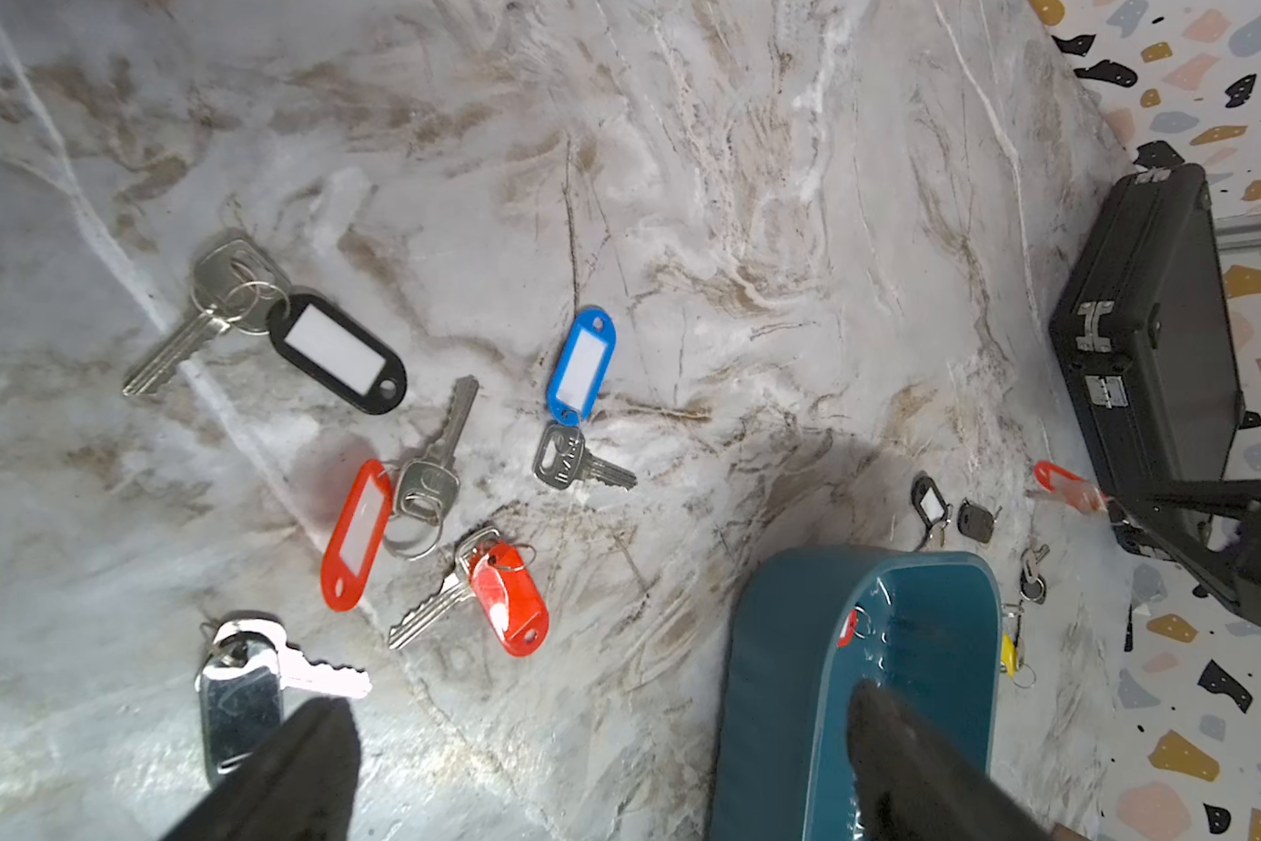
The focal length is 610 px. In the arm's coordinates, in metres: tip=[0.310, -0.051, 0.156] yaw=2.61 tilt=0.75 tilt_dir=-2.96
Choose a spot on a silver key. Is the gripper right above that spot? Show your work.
Silver key: pixel (569, 462)
Spot straight below the gripper: (378, 539)
Offset right in the picture ≈ 0.081 m
Offset up in the picture ≈ 0.015 m
Picture right, in the arm's axes = (cos(yaw), sin(yaw)) = (cos(2.61), sin(2.61)) = (-0.862, 0.507)
Picture up, in the arm's axes = (-sin(yaw), cos(yaw)) = (-0.507, -0.862)
Move = offset right × picture right + offset up × picture up = 0.081 × (-0.862, 0.507) + 0.015 × (-0.507, -0.862) = (-0.077, 0.028) m
Goal = tip + move = (0.310, -0.051) + (-0.077, 0.028) = (0.233, -0.023) m
Distance to move = √((-0.077)² + 0.028²) = 0.082 m
Lined up (within 0.02 m)? 0.082 ≥ 0.02, so no
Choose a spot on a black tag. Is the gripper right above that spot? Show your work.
Black tag: pixel (319, 338)
Spot straight below the gripper: (378, 539)
Offset right in the picture ≈ -0.015 m
Offset up in the picture ≈ 0.062 m
Picture right, in the arm's axes = (cos(yaw), sin(yaw)) = (cos(2.61), sin(2.61)) = (-0.862, 0.507)
Picture up, in the arm's axes = (-sin(yaw), cos(yaw)) = (-0.507, -0.862)
Move = offset right × picture right + offset up × picture up = -0.015 × (-0.862, 0.507) + 0.062 × (-0.507, -0.862) = (-0.019, -0.061) m
Goal = tip + move = (0.310, -0.051) + (-0.019, -0.061) = (0.291, -0.112) m
Distance to move = √((-0.019)² + (-0.061)²) = 0.064 m
Lined up (within 0.02 m)? 0.064 ≥ 0.02, so no
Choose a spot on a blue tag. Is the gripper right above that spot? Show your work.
Blue tag: pixel (587, 352)
Spot straight below the gripper: (378, 539)
Offset right in the picture ≈ 0.087 m
Offset up in the picture ≈ 0.058 m
Picture right, in the arm's axes = (cos(yaw), sin(yaw)) = (cos(2.61), sin(2.61)) = (-0.862, 0.507)
Picture up, in the arm's axes = (-sin(yaw), cos(yaw)) = (-0.507, -0.862)
Move = offset right × picture right + offset up × picture up = 0.087 × (-0.862, 0.507) + 0.058 × (-0.507, -0.862) = (-0.104, -0.006) m
Goal = tip + move = (0.310, -0.051) + (-0.104, -0.006) = (0.206, -0.057) m
Distance to move = √((-0.104)² + (-0.006)²) = 0.104 m
Lined up (within 0.02 m)? 0.104 ≥ 0.02, so no
